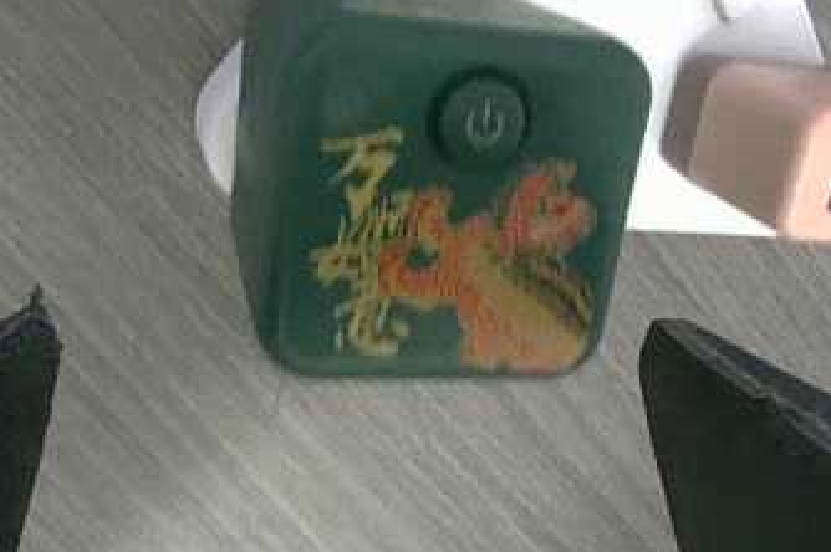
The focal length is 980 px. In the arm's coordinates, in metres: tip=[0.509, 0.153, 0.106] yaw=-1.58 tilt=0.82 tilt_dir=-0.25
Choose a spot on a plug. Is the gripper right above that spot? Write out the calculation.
Plug: pixel (829, 155)
Spot straight below the gripper: (358, 341)
Offset right in the picture ~ 0.087 m
Offset up in the picture ~ 0.029 m
Picture right, in the arm's axes = (cos(yaw), sin(yaw)) = (cos(-1.58), sin(-1.58)) = (-0.009, -1.000)
Picture up, in the arm's axes = (-sin(yaw), cos(yaw)) = (1.000, -0.009)
Move = offset right * picture right + offset up * picture up = 0.087 * (-0.009, -1.000) + 0.029 * (1.000, -0.009) = (0.028, -0.087) m
Target = tip + move = (0.509, 0.153) + (0.028, -0.087) = (0.537, 0.066) m
Distance to move = sqrt(0.028**2 + (-0.087)**2) = 0.091 m
Lined up (within 0.02 m)? 0.091 >= 0.02, so no
